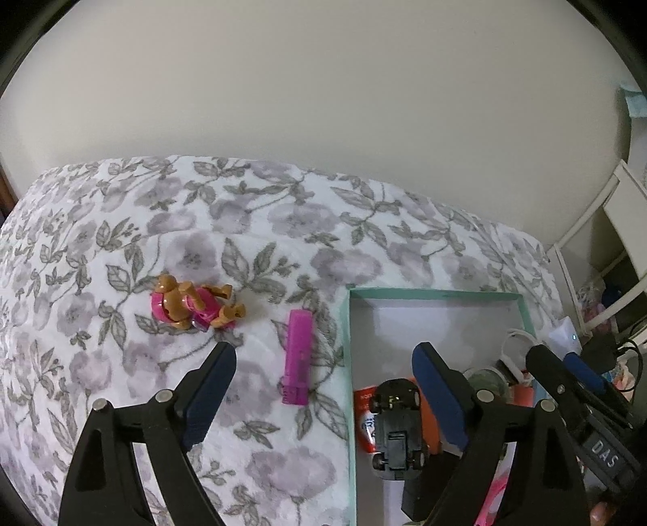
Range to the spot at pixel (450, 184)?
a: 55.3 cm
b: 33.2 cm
b: 33.2 cm
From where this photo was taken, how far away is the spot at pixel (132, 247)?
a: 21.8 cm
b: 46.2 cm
a: 21.8 cm
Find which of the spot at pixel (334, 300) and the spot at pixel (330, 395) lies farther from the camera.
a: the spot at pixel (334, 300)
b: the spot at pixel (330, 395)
a: the spot at pixel (334, 300)
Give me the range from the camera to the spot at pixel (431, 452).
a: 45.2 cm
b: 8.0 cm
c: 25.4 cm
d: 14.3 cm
d: 14.3 cm
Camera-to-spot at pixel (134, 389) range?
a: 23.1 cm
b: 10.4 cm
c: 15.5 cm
c: 15.5 cm
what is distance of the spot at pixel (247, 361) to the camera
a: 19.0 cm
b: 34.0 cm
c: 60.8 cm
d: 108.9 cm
a: 19.0 cm
